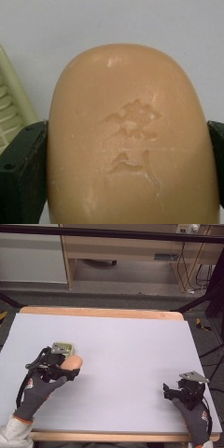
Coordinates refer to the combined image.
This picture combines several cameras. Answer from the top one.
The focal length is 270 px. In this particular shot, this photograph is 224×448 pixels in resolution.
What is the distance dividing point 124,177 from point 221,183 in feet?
0.117

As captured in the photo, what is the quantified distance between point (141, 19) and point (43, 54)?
3.85 inches

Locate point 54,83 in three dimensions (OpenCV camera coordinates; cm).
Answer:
(-4.7, -2.3, 21.3)

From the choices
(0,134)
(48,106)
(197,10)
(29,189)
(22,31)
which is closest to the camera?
(29,189)

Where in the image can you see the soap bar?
(134, 160)

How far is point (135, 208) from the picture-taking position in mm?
70

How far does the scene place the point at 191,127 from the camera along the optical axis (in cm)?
8.3

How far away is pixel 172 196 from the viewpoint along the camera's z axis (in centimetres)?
7.3

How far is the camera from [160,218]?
7.0 cm

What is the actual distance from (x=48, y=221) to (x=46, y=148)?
102 millimetres

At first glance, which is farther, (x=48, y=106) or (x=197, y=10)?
(x=197, y=10)

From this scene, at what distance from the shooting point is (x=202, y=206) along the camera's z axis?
3.02 inches

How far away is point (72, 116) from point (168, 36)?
18.9 centimetres

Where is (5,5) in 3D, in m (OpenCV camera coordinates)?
(-0.099, -0.099, 0.246)

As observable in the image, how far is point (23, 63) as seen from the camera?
0.719 ft

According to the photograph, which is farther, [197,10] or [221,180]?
[197,10]

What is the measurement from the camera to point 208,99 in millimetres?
219

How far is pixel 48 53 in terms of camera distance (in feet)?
0.742
